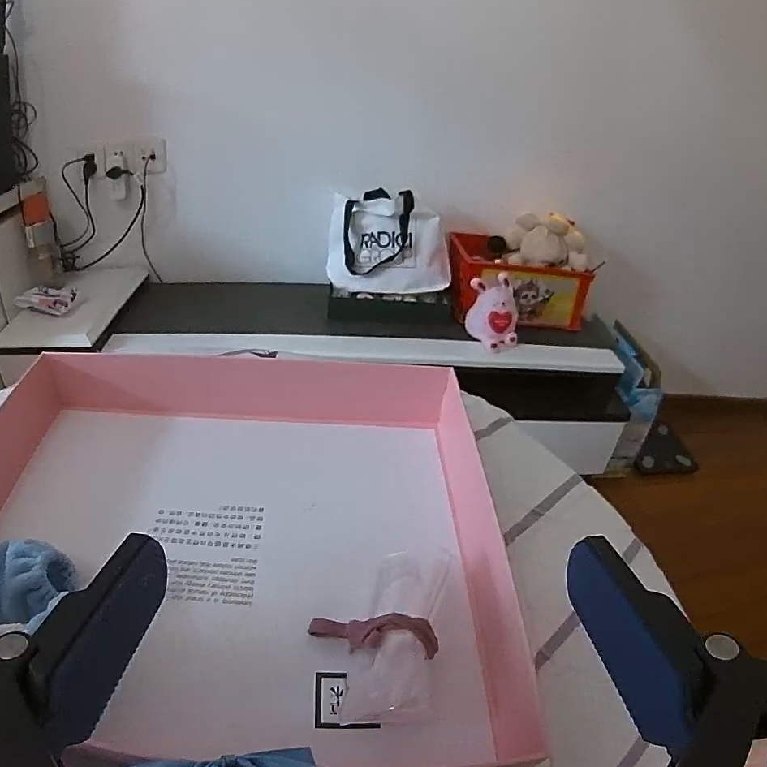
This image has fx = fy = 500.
Query: Which side is the pink tray near column 96, row 439 on compared to the white tote bag near column 385, row 245 in the image, right or left?
Result: Left.
Query: Does the white tote bag near column 385, row 245 measure under 40 centimeters across?
Result: Yes.
Query: would the white tote bag near column 385, row 245 travel farther from the camera or closer to it on its way to the pink tray near column 96, row 439?
Result: Closer.
Query: In the image, is the white tote bag near column 385, row 245 up or down from the pink tray near column 96, row 439?
Result: Up.
